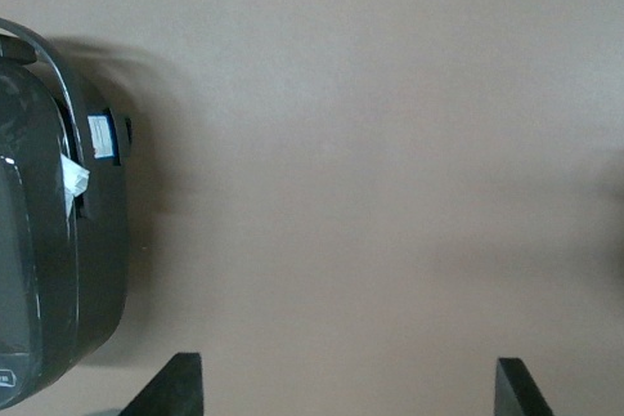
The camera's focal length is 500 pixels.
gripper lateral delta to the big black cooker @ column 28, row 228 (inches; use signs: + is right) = -12.2
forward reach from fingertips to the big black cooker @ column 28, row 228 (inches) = 11.3
